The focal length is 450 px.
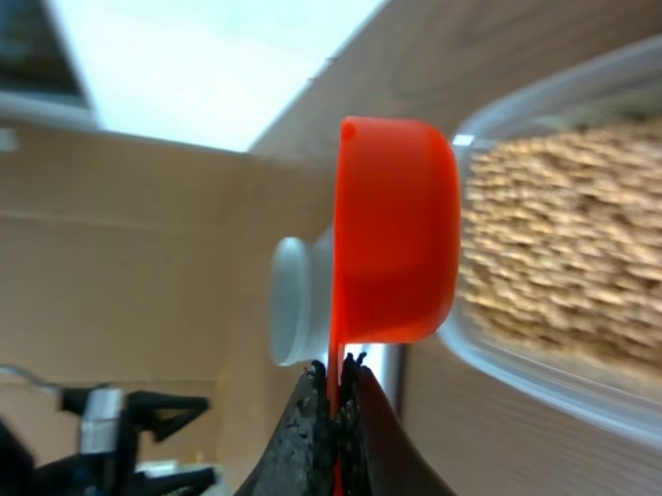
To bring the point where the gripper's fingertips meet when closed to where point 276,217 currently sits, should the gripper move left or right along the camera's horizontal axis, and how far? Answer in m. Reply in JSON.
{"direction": "left", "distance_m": 0.098}

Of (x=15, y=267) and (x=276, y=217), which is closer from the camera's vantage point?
(x=276, y=217)

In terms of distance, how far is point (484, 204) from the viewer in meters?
0.213

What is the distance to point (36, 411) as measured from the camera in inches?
39.89

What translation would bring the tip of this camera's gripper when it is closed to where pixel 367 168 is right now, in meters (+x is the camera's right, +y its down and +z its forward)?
(0.009, -0.051, 0.001)

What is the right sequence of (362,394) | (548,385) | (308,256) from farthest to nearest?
(308,256) > (548,385) > (362,394)

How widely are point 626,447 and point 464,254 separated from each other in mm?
111

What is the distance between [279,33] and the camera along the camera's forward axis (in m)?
0.557

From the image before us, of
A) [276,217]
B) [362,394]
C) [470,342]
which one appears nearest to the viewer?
[362,394]

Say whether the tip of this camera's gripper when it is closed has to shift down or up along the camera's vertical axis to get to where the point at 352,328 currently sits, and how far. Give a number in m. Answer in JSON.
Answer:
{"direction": "up", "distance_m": 0.017}

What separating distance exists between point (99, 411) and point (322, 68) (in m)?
0.509

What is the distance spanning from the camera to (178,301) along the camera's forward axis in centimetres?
112.7

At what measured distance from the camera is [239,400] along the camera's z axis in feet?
3.221

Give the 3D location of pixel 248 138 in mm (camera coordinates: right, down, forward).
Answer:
(-193, -258, 1048)

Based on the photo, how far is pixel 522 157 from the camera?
20.1 cm

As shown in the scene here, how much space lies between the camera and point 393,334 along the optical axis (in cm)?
9.7

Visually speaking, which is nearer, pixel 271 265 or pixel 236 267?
pixel 271 265

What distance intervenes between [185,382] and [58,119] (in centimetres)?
70.1

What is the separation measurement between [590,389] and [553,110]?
10.4cm

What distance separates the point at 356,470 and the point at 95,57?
2.620ft

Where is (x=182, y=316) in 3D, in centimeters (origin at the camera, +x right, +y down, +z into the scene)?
(-37.6, 17.3, 112.9)

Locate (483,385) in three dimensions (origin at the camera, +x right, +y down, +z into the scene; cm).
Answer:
(9.8, 8.8, 29.0)

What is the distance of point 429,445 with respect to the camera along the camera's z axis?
1.098 ft

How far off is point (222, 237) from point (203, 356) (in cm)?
31.0

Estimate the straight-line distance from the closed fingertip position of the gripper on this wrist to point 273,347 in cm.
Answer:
36.1

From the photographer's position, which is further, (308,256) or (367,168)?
(308,256)

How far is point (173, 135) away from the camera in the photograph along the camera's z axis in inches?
43.05
